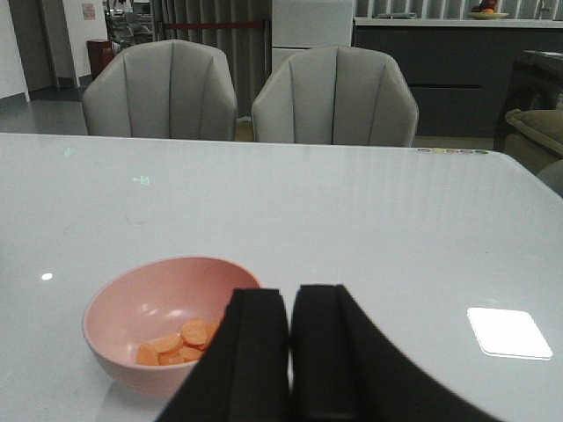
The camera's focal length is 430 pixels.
lens-to-point at 547,118 distance - 58 in
lens-to-point at 362,330 distance - 4 in
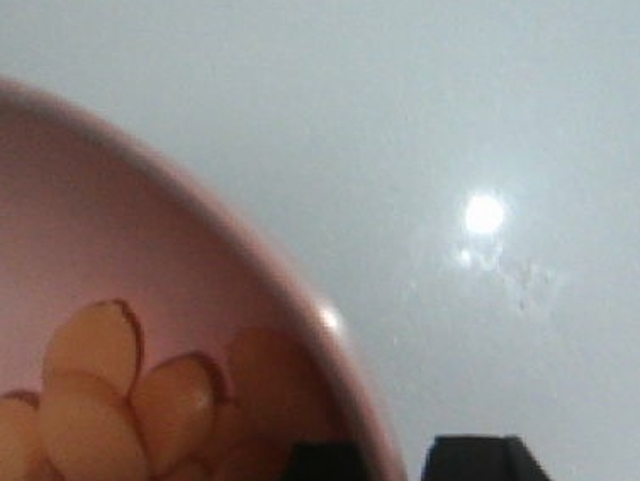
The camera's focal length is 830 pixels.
lens-to-point at 557,208 distance - 14 in
lens-to-point at 581,203 distance - 14 in
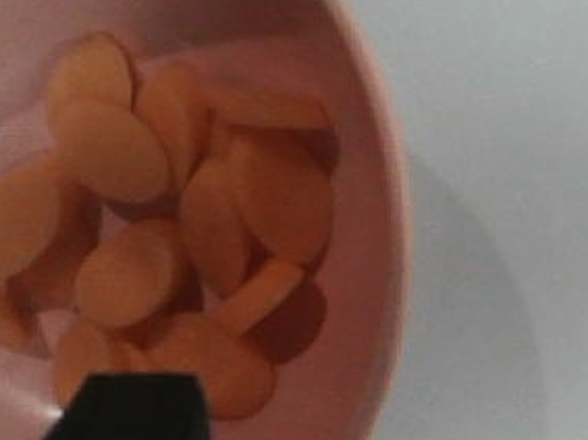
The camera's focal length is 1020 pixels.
lens-to-point at 395,428 distance - 8 in
lens-to-point at 306,19 distance - 7 in
